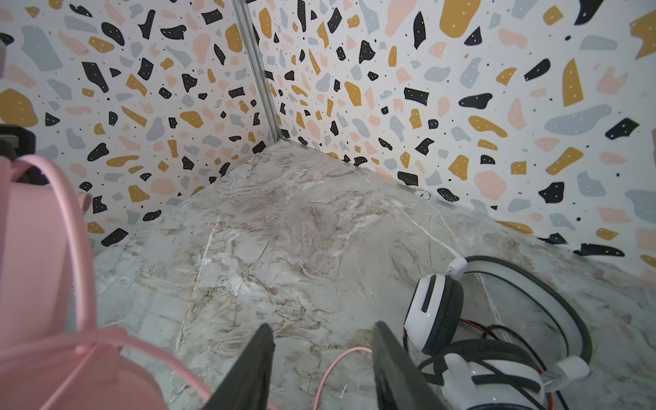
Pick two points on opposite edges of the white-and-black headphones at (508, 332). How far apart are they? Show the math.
Real size ≈ 22.2 cm
Edges: (404, 332), (588, 332)
Size in the image = 588 - 404 = 184 px
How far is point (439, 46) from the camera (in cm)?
40.0
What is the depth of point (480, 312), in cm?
35.6
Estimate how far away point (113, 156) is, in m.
0.584
